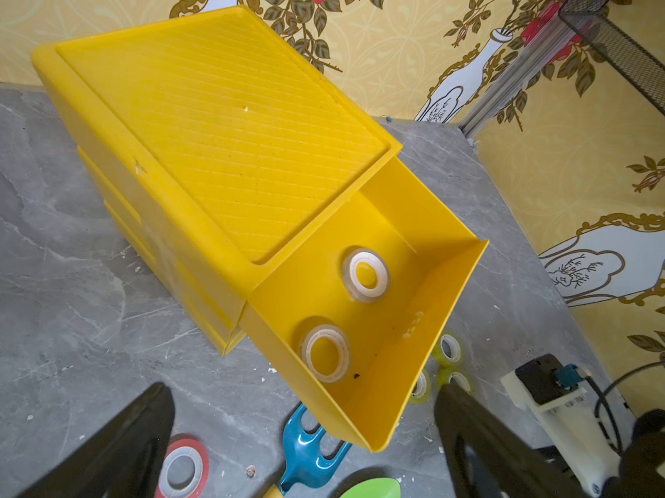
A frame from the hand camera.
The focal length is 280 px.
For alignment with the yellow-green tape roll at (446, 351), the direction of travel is right.
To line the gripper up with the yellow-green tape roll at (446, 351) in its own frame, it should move 223 millimetres right and 245 millimetres down.
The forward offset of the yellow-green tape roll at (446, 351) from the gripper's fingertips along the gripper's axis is 246 millimetres.
